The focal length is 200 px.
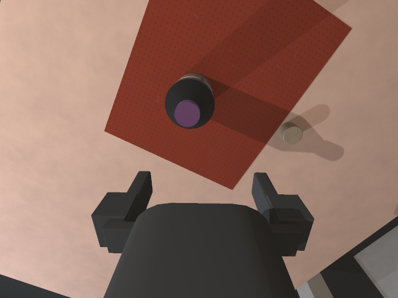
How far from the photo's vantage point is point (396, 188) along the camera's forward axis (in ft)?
1.524

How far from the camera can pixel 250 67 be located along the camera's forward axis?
14.16 inches

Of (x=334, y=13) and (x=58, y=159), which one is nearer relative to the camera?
(x=334, y=13)

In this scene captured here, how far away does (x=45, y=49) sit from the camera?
355mm

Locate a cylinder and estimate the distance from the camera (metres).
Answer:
(290, 132), 0.382 metres

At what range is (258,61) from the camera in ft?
1.165

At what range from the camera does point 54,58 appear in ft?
1.182

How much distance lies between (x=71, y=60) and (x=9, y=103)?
16.5 centimetres

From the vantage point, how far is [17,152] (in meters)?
0.444

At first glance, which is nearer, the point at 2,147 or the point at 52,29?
the point at 52,29

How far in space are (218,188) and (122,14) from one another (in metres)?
0.388

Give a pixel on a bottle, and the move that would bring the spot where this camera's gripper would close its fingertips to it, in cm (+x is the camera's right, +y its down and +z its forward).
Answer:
[189,107], offset (-1.4, -7.5, 6.2)

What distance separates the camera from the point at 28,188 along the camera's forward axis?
1.593 ft

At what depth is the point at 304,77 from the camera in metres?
0.365

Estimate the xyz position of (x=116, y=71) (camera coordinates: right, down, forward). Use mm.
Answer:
(-152, -144, 368)

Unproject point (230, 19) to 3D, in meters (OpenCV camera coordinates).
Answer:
(0.053, -0.214, 0.329)

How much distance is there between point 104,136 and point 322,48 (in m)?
0.445

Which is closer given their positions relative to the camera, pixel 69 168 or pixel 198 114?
pixel 198 114
